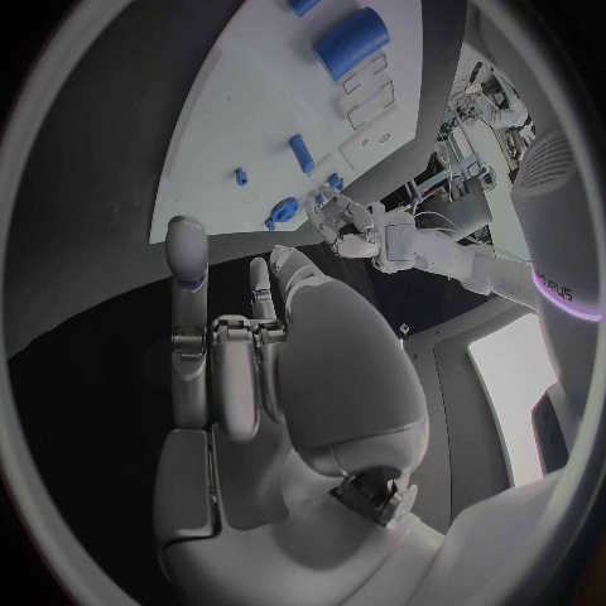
> Would the spot at pixel x=409, y=147 be more than 70 centimetres from the camera in this shot?
No
> From the camera, how far is the spot at pixel x=413, y=162? Roughly is fine. Say it as you would aloud.
Forty-one centimetres
> From where this photo was taken, how far away is the spot at pixel x=376, y=193? Roughly is fine. Say it as you would aloud.
Fifty-seven centimetres
> Estimate the distance between the camera and the spot at pixel x=275, y=198. Roughly is fine. Say it as you would aloud.
Twenty-nine centimetres
